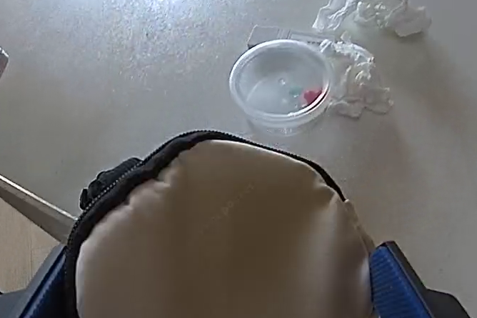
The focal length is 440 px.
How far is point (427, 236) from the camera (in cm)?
20.7
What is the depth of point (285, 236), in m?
0.11
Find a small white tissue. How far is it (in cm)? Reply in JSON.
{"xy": [358, 88], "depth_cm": 24.3}
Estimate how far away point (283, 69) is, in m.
0.27
